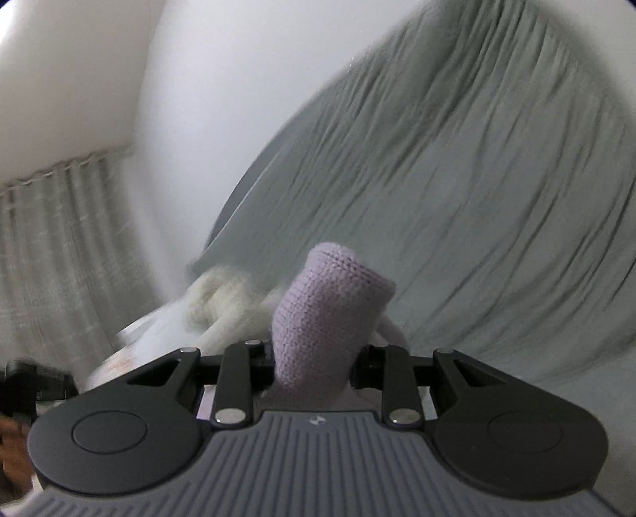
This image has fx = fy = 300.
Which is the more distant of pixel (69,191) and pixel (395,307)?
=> Pixel (69,191).
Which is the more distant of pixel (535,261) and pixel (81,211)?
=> Pixel (81,211).
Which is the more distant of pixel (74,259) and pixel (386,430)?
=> Pixel (74,259).
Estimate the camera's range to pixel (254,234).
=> 849 mm.
